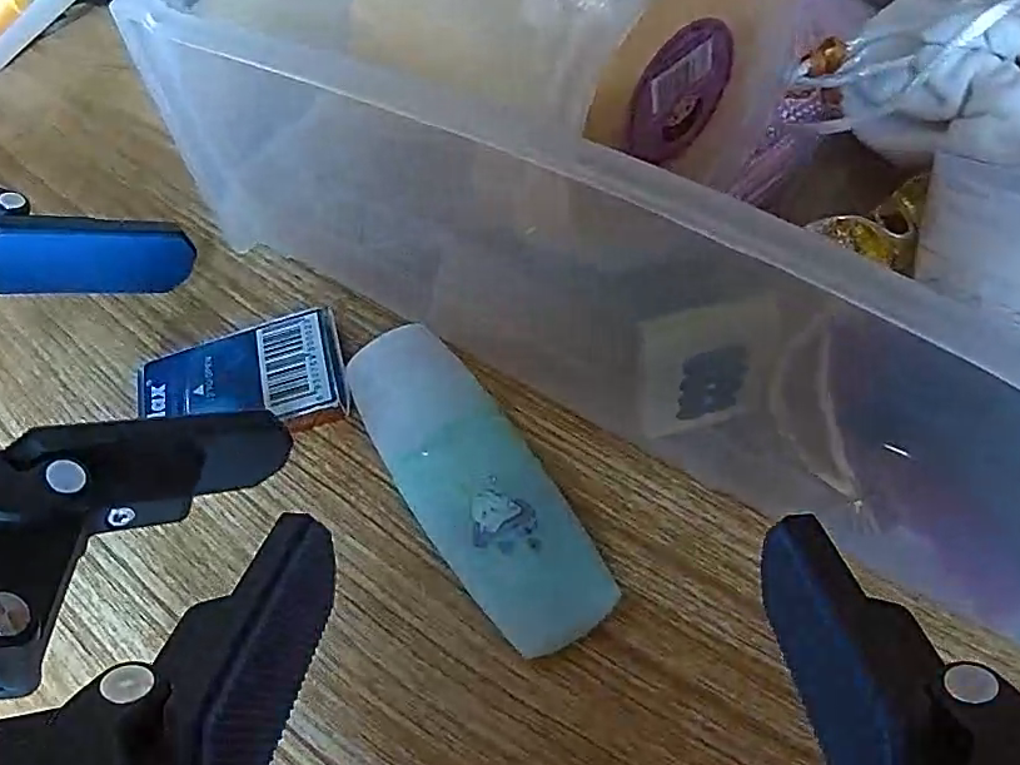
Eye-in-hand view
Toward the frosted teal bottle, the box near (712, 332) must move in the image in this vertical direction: down.
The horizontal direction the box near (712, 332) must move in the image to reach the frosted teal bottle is left.
